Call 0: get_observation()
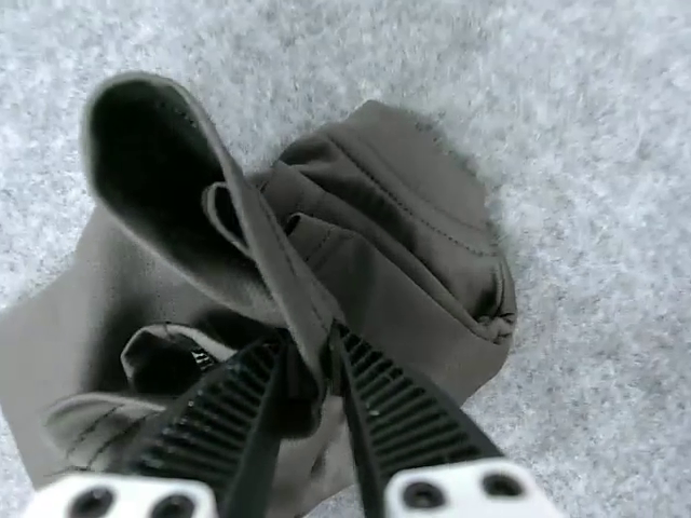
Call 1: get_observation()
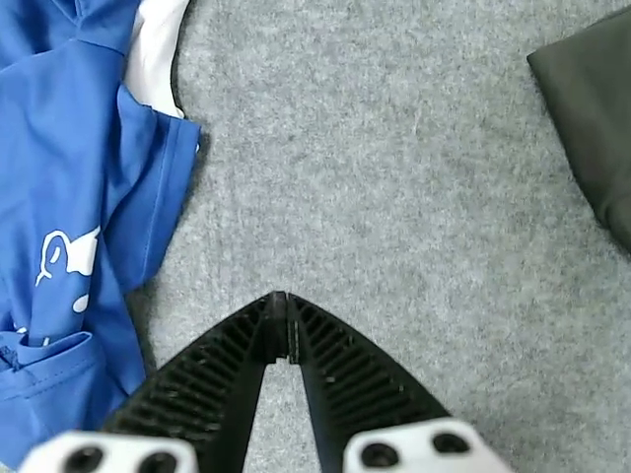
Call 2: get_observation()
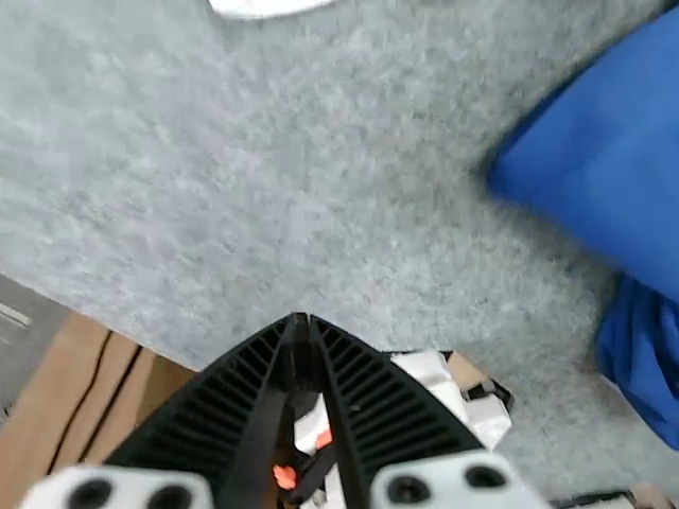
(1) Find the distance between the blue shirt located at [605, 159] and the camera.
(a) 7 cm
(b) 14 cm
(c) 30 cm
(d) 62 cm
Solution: (b)
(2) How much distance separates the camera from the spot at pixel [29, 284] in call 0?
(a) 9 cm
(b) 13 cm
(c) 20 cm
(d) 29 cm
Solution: (c)
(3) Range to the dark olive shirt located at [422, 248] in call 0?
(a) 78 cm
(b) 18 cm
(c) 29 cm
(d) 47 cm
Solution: (b)
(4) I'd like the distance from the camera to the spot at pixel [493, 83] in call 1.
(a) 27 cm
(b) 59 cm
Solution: (a)
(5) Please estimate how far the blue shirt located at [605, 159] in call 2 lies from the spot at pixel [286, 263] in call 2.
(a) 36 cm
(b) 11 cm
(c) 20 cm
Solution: (b)
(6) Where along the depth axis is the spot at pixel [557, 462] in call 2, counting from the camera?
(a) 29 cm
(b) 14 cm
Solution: (a)
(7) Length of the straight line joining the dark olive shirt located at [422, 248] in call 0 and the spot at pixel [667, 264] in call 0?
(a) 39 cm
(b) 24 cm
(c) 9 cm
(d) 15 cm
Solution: (c)
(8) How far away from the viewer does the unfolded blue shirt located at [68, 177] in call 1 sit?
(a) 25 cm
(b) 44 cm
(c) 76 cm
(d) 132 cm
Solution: (a)
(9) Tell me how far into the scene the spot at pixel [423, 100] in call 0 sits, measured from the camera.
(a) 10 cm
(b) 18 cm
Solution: (b)
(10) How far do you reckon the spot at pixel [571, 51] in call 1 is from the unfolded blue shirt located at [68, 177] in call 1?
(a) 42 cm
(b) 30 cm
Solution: (b)
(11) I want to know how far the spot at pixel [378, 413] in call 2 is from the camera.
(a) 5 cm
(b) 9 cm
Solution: (b)
